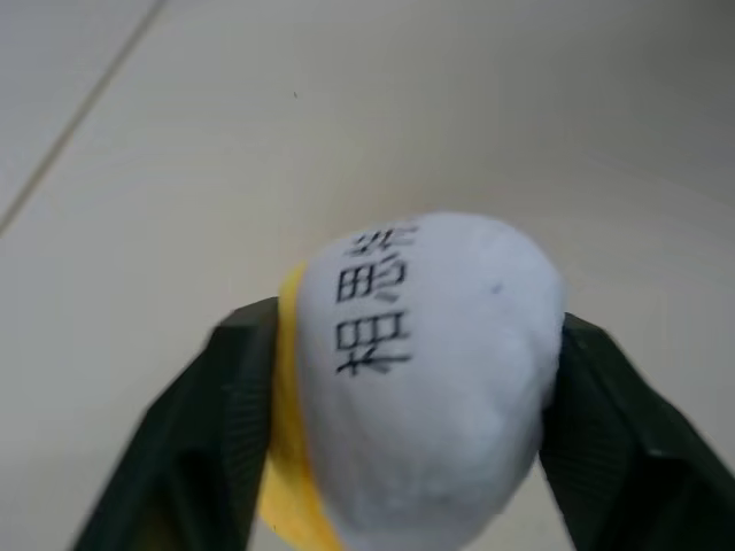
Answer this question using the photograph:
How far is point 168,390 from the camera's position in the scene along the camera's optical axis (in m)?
0.068

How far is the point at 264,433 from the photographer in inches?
3.09

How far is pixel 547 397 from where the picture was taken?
7.4cm

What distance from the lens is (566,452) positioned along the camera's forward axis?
7.1cm

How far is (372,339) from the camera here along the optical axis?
2.85 inches

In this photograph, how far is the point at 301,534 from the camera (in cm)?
8.7

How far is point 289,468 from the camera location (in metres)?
0.082

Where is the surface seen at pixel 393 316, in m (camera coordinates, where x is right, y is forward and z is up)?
(0.004, 0.073, -0.006)

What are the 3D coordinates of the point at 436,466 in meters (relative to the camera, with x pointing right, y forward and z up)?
(0.010, 0.066, -0.028)

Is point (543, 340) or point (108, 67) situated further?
point (108, 67)

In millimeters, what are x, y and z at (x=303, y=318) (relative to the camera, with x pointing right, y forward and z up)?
(-11, 83, -8)

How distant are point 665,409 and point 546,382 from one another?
0.055 ft

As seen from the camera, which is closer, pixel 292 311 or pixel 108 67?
pixel 292 311

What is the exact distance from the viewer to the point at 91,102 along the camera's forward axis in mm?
217

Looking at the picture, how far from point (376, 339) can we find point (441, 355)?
11 mm

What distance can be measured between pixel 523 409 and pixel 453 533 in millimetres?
23

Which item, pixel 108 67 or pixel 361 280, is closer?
pixel 361 280

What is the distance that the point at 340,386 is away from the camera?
2.86 inches

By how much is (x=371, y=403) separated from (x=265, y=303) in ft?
0.123

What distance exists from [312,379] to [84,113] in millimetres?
212

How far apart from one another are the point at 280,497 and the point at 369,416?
3.3 cm
